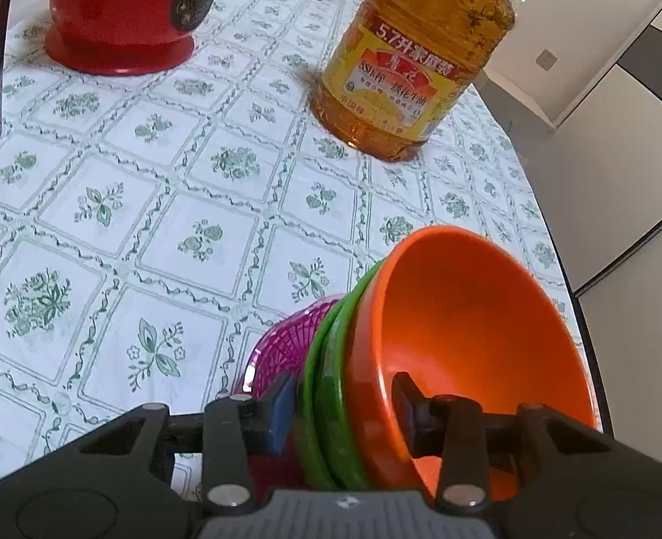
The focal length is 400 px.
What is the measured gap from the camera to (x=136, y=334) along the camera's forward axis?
8.76 inches

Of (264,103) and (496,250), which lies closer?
(496,250)

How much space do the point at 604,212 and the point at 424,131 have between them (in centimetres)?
129.2

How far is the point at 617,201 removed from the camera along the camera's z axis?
127.1 centimetres

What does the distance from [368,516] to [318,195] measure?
0.345 metres

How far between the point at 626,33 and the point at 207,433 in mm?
2247

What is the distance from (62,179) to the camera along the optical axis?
258mm

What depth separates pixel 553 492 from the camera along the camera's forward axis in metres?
0.052

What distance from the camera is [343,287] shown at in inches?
12.81

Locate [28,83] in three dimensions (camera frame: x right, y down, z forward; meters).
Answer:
(-0.318, -0.197, 0.296)

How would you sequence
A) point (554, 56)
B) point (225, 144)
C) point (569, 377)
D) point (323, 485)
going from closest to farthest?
point (323, 485)
point (569, 377)
point (225, 144)
point (554, 56)

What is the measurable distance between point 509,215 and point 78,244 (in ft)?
1.836

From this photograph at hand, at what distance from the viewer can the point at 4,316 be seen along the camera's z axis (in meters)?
0.182

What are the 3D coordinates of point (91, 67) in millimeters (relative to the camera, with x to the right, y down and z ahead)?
(-265, -224, 343)

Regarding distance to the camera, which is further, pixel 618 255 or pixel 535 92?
pixel 535 92

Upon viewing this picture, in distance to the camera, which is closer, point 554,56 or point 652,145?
point 652,145

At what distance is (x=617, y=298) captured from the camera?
1.172 m

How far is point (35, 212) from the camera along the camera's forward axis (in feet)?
0.759

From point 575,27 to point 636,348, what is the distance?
4.809 ft

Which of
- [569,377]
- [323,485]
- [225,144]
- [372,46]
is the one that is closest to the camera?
[323,485]

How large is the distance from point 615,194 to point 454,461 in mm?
1679

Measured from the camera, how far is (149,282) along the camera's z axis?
247mm

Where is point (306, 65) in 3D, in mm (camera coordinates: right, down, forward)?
(-40, -315, 563)
